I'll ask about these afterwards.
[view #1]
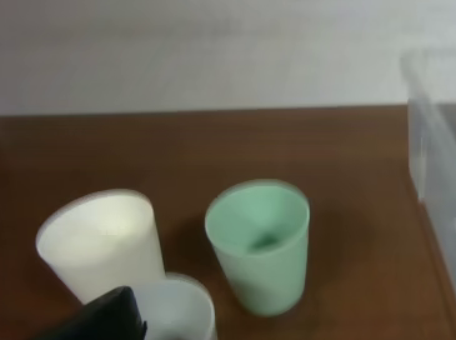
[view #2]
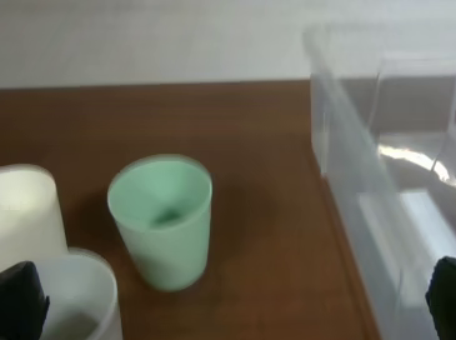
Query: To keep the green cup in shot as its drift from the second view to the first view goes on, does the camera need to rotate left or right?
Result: Right.
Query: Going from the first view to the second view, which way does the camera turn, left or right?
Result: Right.
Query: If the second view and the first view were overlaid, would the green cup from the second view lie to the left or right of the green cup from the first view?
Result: Left.
